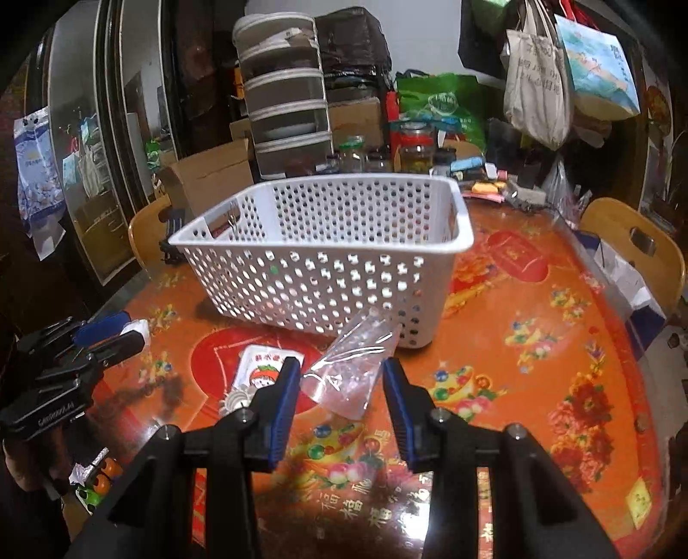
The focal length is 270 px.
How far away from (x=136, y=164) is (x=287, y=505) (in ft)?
3.566

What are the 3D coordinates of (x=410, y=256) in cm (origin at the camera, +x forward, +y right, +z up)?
(17.1, 4.7, 2.6)

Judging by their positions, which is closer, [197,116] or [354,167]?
[354,167]

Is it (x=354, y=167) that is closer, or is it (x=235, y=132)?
(x=354, y=167)

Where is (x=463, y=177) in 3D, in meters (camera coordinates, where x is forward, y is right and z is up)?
(0.583, 0.318, 0.307)

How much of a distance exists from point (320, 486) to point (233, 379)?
14.5cm

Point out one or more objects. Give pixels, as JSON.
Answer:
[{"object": "clear plastic bag", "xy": [350, 370]}]

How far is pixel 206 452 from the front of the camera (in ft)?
0.208

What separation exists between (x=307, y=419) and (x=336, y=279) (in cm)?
12.4

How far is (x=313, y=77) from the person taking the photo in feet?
1.774

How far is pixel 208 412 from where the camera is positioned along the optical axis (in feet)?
0.727

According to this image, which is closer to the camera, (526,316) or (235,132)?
(526,316)

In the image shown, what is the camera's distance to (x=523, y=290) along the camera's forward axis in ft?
0.990

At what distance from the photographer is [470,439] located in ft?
0.214

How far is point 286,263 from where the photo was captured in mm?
210

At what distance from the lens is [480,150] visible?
89.2cm

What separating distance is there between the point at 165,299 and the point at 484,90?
1.410m

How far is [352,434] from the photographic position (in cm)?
19.7
